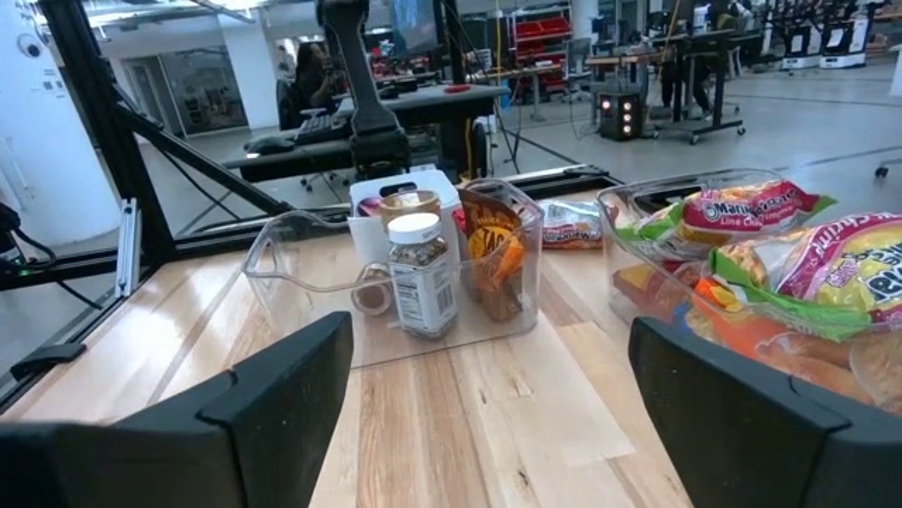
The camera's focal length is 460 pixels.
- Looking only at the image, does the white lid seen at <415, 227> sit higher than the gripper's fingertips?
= yes
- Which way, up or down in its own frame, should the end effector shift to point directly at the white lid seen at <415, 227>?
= down
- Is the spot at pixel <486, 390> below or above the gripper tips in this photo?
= below
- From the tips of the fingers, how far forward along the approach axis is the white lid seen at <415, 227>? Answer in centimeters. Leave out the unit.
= 27.3
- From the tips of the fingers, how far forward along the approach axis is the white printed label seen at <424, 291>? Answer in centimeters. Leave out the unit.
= 25.4
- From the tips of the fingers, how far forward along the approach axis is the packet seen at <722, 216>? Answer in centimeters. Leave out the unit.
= 22.9
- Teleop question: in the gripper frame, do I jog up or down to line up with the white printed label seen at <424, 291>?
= down
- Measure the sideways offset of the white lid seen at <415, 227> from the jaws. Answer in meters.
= left by 0.042
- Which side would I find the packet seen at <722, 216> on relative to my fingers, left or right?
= right
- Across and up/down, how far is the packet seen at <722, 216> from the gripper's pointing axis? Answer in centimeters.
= right by 18.9; down by 3.4
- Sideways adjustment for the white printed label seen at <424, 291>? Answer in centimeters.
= left by 3.4
